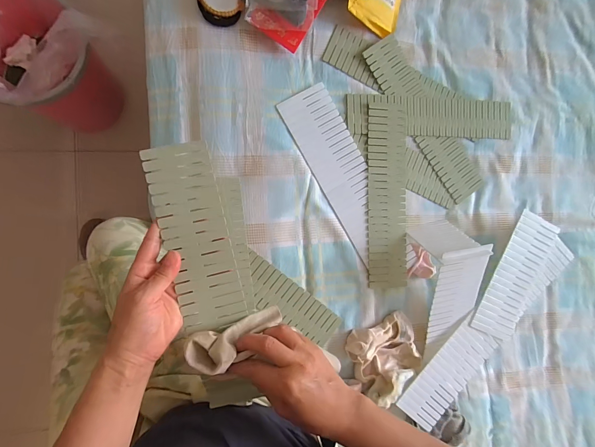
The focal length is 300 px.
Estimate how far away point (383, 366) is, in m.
0.48
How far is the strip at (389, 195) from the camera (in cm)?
52.6
